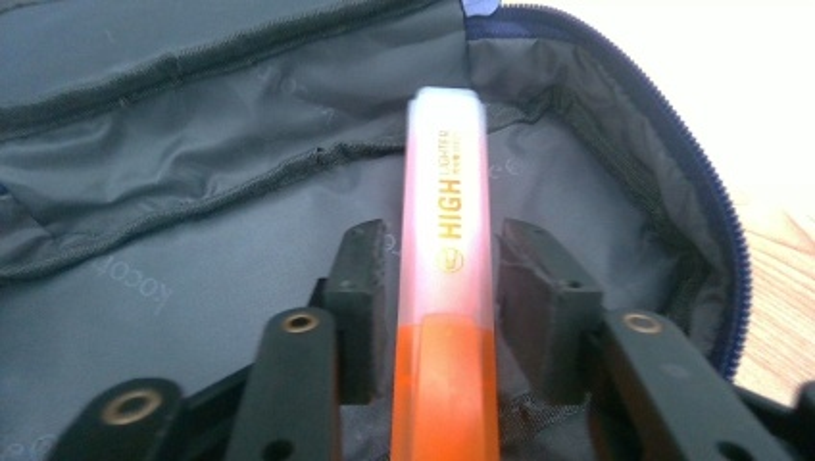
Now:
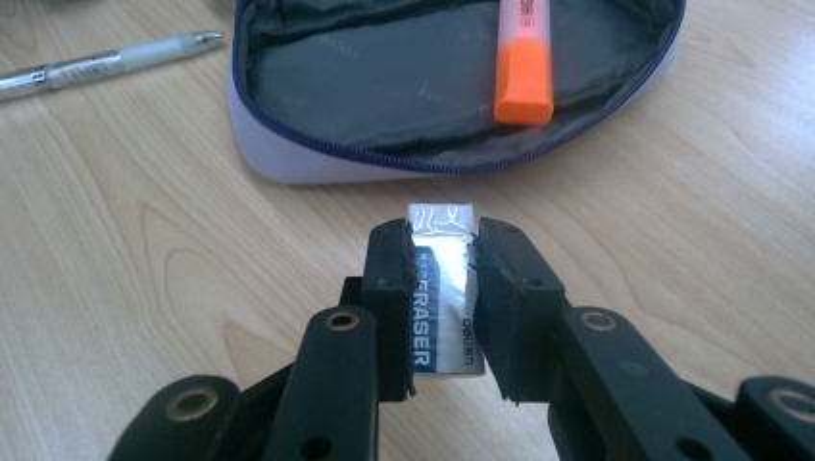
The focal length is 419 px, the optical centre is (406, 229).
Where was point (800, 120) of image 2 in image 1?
out of view
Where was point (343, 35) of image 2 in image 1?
[143, 254]
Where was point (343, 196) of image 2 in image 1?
out of view
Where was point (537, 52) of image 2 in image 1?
[466, 355]
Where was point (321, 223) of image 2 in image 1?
out of view
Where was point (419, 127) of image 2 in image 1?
out of view
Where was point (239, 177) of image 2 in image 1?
out of view
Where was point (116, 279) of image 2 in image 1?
out of view
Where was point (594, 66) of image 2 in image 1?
hidden
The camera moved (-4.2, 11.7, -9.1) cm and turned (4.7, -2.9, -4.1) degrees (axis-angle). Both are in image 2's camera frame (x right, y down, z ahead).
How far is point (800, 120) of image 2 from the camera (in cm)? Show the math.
Match in image 1: out of view, so can't triangulate
Estimated depth ~ 20.3 cm
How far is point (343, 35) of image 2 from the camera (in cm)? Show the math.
Match in image 1: (143, 254)
Lens distortion: small
Without the rotation = (143, 254) rotated by (-4.7, 2.9, 4.1) degrees = (168, 270)
Shift in y = 270 - 35 = 235 px
Pixels from centre = 270 - 229 = 41 px
Depth = (focal length * move down - pixels from centre * move ahead) / shift = (419 * 11.7 - 41 * (-9.1)) / 235 = (4902.3 - (-373.1)) / 235 = 5275.4 / 235 = 22.4 cm
